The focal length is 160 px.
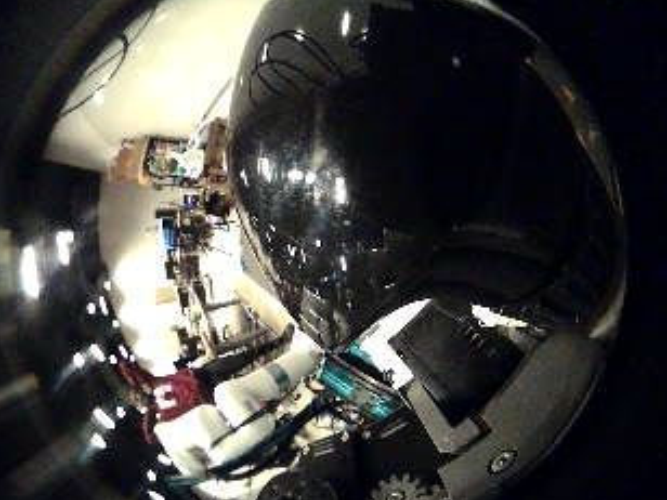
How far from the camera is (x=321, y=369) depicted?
48.0cm

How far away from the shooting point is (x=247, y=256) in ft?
1.867

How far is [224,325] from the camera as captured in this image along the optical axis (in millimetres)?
3017

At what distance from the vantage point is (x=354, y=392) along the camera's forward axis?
41.2 cm

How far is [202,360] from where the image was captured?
4.085 ft

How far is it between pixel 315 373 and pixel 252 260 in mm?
458

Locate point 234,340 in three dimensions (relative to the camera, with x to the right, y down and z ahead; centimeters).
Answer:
(-113.9, 107.0, 157.9)

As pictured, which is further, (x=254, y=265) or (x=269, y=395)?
(x=254, y=265)

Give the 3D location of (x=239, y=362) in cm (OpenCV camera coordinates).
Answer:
(-77.2, 94.2, 107.2)

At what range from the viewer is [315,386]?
49.5 centimetres

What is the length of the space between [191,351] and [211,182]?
1.877 m

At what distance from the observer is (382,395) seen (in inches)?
14.35

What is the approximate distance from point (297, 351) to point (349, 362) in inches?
6.59

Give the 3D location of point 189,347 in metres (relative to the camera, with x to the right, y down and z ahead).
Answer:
(-1.698, 1.174, 1.335)

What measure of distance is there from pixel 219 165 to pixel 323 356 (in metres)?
1.274

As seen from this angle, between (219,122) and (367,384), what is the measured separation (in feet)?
5.190

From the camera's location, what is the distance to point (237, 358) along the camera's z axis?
1.095 m

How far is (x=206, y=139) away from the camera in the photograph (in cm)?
76.8

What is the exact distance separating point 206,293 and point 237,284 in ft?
6.572
